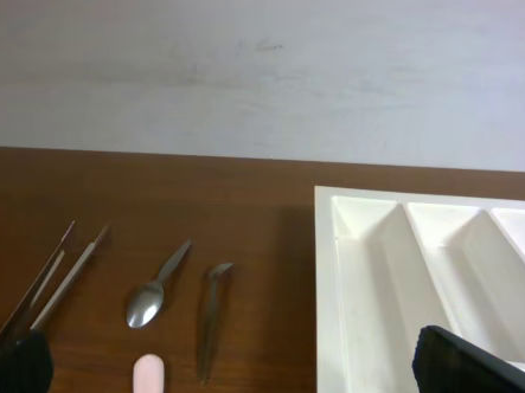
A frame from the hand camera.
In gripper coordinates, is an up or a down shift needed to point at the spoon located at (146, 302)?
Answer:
down
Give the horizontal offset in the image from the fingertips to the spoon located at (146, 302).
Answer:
left: 3.1 inches
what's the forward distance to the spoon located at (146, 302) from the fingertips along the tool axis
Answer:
7.7 inches
